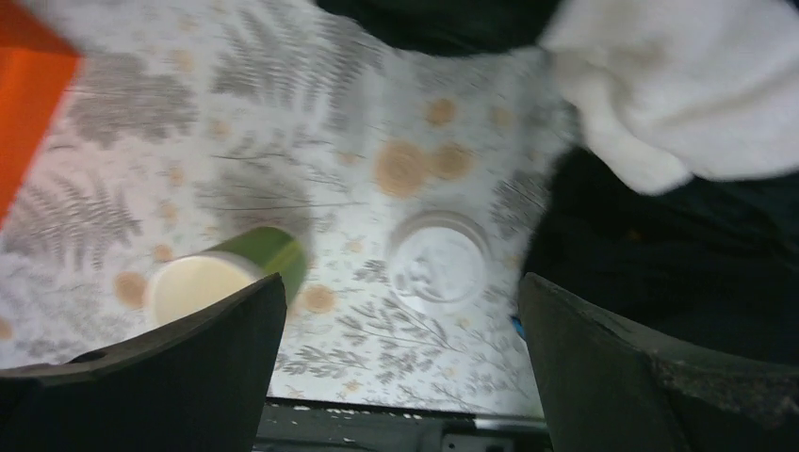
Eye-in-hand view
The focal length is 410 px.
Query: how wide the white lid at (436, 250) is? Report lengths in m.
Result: 0.084 m, roughly.
